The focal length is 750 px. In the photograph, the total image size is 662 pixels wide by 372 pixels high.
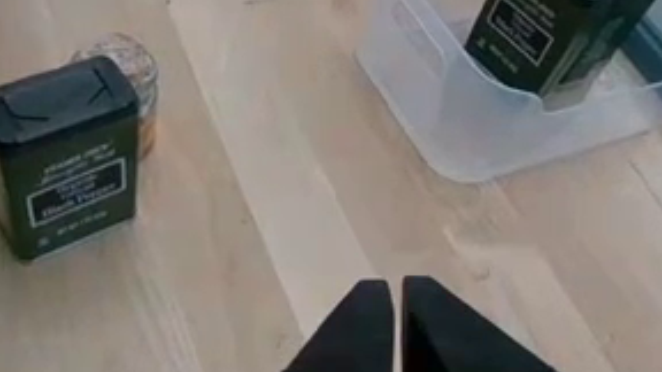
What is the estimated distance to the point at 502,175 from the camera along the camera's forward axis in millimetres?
424

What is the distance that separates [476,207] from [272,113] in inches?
4.86

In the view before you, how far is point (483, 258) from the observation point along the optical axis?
1.270 feet

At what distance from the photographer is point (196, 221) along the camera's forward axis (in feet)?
1.181

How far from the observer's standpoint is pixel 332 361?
7.6 centimetres

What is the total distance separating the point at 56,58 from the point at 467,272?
0.247 m

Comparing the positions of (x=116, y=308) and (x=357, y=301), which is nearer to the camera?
(x=357, y=301)

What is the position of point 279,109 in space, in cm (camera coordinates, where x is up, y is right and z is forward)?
(4.3, -2.9, 41.6)

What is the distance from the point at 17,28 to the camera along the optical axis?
40.8 centimetres

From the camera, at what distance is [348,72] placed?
44.8 centimetres

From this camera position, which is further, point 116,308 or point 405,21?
point 405,21

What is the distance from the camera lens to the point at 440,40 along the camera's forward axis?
1.227ft

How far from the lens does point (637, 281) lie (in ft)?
1.317

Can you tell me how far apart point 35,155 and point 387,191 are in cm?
18.7

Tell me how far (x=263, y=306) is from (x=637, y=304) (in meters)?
0.198

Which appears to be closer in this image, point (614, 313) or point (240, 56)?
point (614, 313)

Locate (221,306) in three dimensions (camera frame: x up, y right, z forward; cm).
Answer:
(-5.4, -4.9, 33.6)
